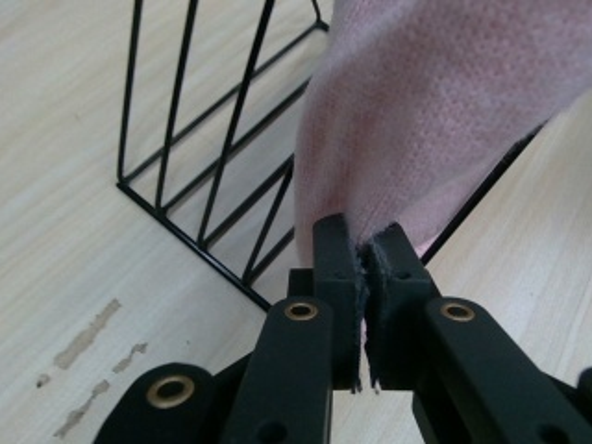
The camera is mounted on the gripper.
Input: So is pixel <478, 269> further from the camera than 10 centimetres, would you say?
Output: yes
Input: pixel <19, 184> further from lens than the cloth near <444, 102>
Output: yes
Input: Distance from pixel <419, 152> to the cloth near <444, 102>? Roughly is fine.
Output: 1 centimetre
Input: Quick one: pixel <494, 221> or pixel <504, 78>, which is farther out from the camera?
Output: pixel <494, 221>
